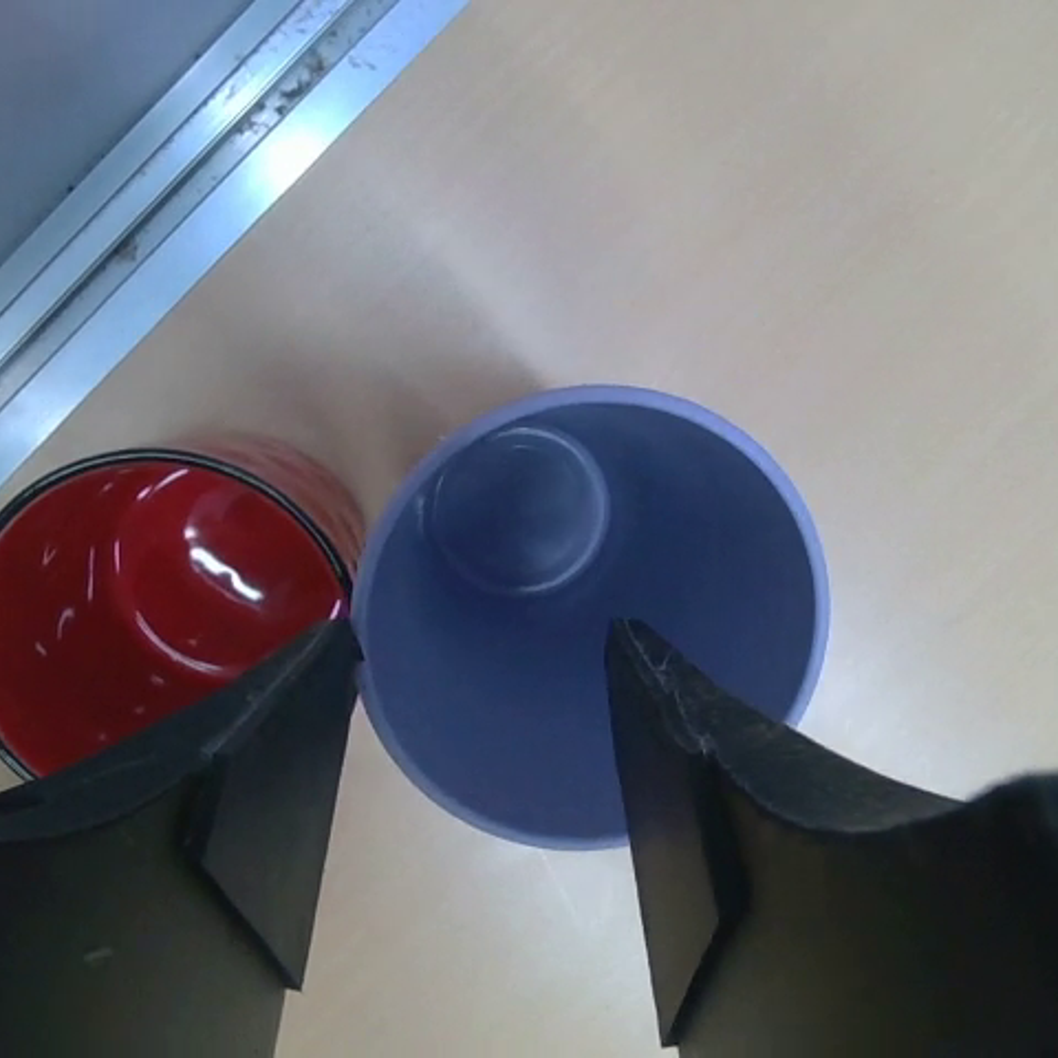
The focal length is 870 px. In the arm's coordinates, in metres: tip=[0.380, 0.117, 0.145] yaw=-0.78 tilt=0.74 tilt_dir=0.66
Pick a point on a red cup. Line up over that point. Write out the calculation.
Red cup: at (142, 574)
Spot straight below the gripper: (448, 533)
Offset right in the image ≈ -0.095 m
Offset up in the image ≈ -0.012 m
Image right, in the arm's axes = (cos(yaw), sin(yaw)) = (cos(-0.78), sin(-0.78)) = (0.711, -0.703)
Image up, in the arm's axes = (-sin(yaw), cos(yaw)) = (0.703, 0.711)
Move = offset right × image right + offset up × image up = -0.095 × (0.711, -0.703) + (-0.012) × (0.703, 0.711) = (-0.076, 0.058) m
Target = tip + move = (0.380, 0.117) + (-0.076, 0.058) = (0.304, 0.175) m
Distance to move = √((-0.076)² + 0.058²) = 0.096 m
Lined up to begin with (within 0.02 m)? 0.096 ≥ 0.02, so no
